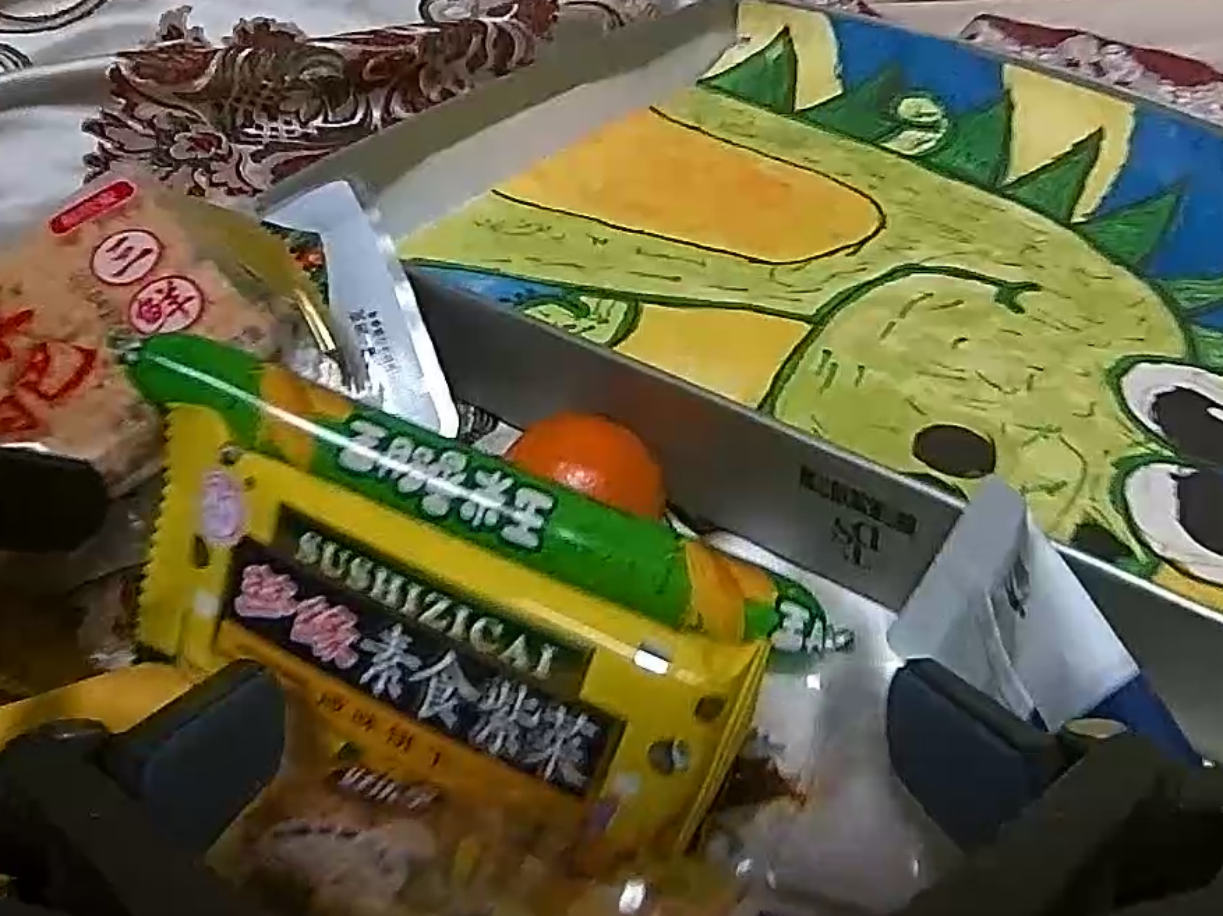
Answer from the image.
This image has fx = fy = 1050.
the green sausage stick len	139 millimetres
